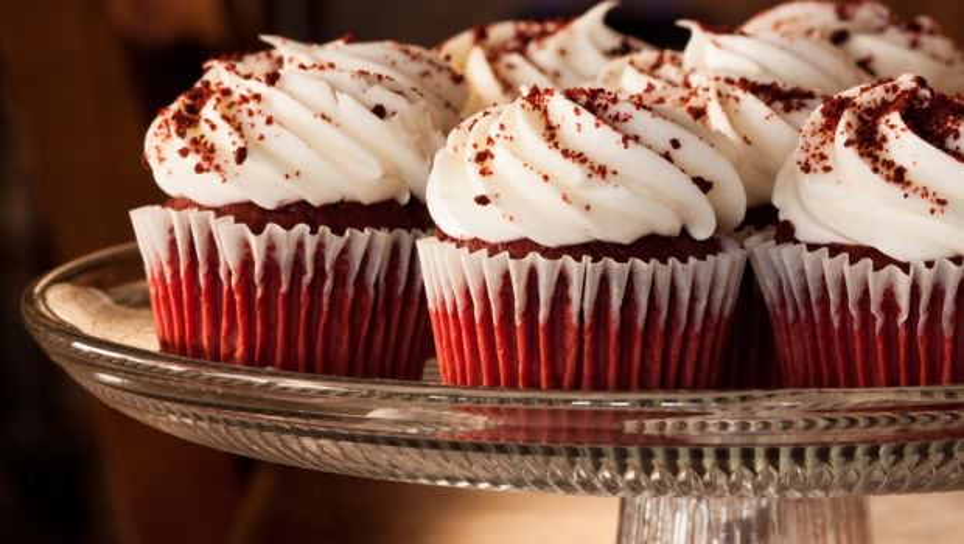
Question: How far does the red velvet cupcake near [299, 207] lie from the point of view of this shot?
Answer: 53.8 centimeters

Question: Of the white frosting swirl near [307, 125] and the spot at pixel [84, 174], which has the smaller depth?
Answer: the white frosting swirl near [307, 125]

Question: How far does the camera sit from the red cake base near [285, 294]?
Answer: 54.4 centimeters

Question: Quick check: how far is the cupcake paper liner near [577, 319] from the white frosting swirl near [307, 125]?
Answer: 7.9 centimeters

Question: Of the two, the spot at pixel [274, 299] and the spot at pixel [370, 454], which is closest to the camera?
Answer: the spot at pixel [370, 454]

